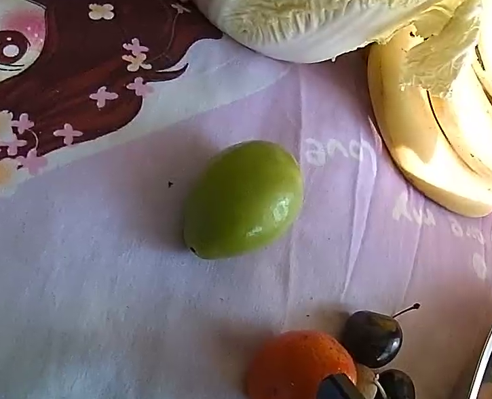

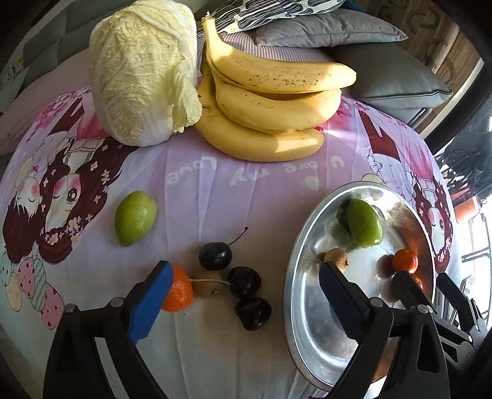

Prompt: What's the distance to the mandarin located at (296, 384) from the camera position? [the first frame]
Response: 13.0cm.

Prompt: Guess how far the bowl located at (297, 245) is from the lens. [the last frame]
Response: 14.5cm.

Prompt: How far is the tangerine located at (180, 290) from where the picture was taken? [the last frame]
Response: 12.8cm.

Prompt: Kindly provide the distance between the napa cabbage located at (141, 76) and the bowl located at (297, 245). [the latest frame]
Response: 18.0cm.

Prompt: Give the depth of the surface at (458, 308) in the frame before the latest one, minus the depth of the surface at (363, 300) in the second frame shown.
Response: 16.1cm.

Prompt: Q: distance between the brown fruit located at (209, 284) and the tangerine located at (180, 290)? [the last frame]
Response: 2.4cm.

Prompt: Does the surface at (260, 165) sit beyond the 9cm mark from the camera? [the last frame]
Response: Yes.

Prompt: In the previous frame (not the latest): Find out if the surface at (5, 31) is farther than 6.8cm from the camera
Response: Yes.

